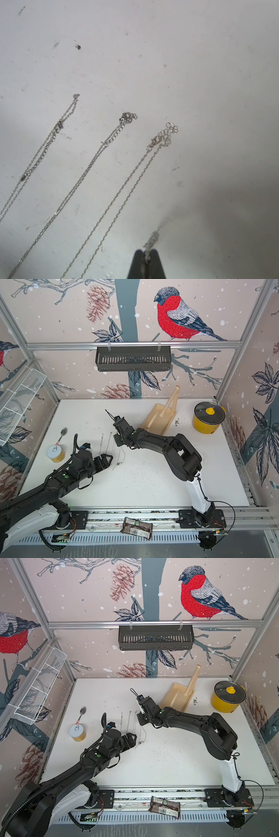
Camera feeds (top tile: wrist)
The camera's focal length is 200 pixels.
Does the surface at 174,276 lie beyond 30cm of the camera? No.
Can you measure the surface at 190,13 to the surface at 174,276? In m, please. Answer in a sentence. Measured point to point, the surface at 190,13 and the surface at 174,276 are 0.217m apart.
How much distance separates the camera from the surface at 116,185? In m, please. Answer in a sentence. Along the camera's viewing axis, the surface at 116,185 is 0.165m out.
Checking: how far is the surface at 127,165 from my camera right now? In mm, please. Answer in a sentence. The distance from the camera to the surface at 127,165 is 168mm.
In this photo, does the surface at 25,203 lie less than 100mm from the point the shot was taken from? No.
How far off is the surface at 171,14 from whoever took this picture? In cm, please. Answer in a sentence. The z-distance from the camera to the surface at 171,14 is 20.4cm.
